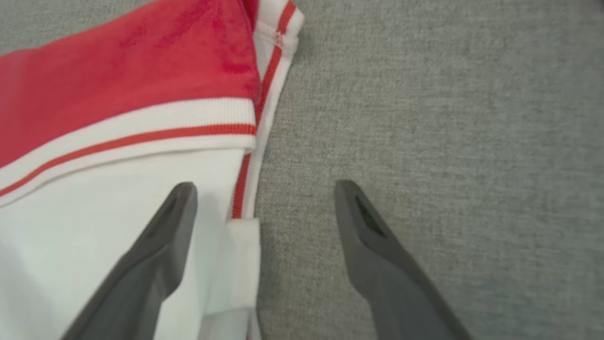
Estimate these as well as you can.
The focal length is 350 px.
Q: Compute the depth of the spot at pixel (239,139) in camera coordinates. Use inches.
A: 4.4 in from the camera.
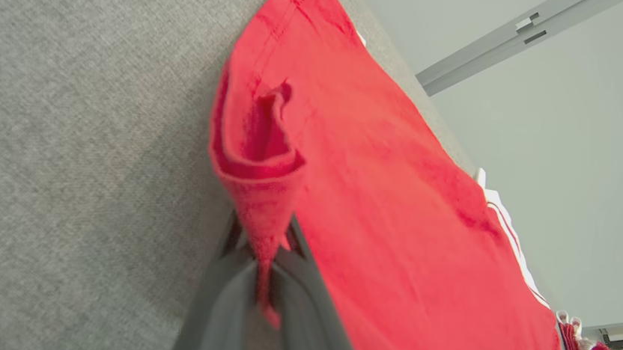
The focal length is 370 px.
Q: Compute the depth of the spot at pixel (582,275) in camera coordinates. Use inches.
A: 41.1 in from the camera.
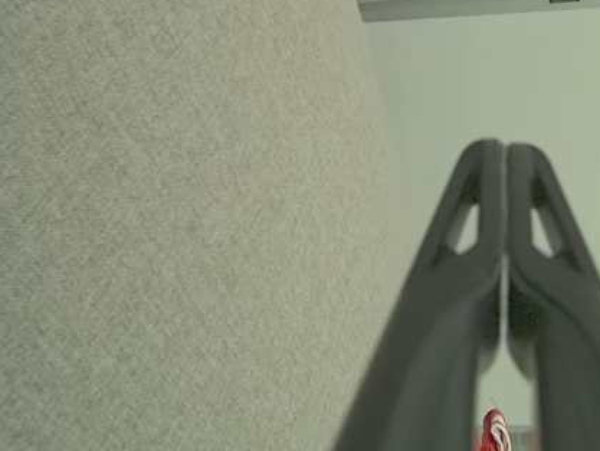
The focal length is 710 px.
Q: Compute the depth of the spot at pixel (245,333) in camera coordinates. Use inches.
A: 10.9 in from the camera.
